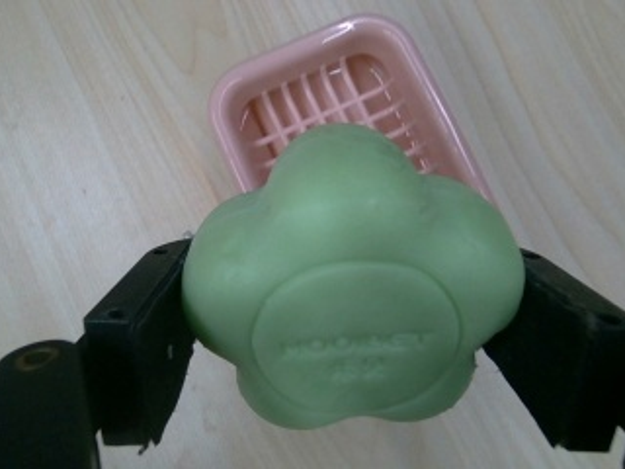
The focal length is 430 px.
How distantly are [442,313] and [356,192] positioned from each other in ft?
0.08

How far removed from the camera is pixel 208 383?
180 mm

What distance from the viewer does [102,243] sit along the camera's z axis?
0.18 meters

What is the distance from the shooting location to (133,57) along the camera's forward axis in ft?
0.62

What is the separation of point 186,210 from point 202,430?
0.10 m

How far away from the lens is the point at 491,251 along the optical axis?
7.3cm

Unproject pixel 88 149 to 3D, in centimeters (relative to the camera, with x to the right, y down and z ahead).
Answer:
(-9.9, -3.8, 18.4)

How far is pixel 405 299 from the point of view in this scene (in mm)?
69

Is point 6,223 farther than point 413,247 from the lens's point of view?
Yes

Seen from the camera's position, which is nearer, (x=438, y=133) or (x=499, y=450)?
(x=438, y=133)

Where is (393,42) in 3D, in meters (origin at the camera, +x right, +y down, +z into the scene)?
(0.030, -0.073, 0.161)

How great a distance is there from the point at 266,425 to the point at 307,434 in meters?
0.02

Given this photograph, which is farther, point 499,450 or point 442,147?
point 499,450

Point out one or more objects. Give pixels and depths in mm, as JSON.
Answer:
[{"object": "pink slatted soap tray", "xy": [274, 92], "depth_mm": 166}, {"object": "green flower-shaped soap", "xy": [350, 294], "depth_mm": 68}]

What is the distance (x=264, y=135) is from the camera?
16.9cm

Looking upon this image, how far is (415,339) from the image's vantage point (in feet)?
0.24

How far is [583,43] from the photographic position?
0.655ft

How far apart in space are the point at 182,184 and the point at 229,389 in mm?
91
